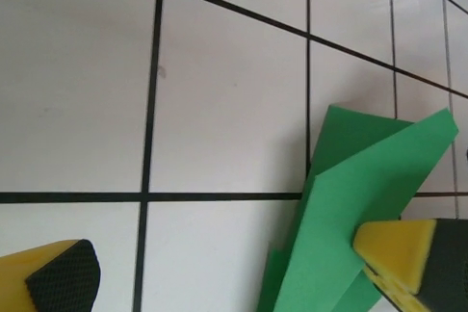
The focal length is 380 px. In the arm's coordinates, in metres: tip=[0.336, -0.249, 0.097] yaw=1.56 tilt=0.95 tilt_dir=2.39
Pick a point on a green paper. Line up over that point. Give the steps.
Green paper: at (353, 214)
Going straight down, the gripper lands at: (134, 230)
Offset right in the image ≈ 0.105 m
Offset up in the image ≈ 0.004 m
Image right, in the arm's axes = (cos(yaw), sin(yaw)) = (cos(1.56), sin(1.56)) = (0.011, 1.000)
Image up, in the arm's axes = (-sin(yaw), cos(yaw)) = (-1.000, 0.011)
Move = offset right × image right + offset up × image up = 0.105 × (0.011, 1.000) + 0.004 × (-1.000, 0.011) = (-0.003, 0.105) m
Goal = tip + move = (0.336, -0.249) + (-0.003, 0.105) = (0.333, -0.144) m
Distance to move = √((-0.003)² + 0.105²) = 0.105 m
Lined up to begin with (within 0.02 m)? 0.105 ≥ 0.02, so no
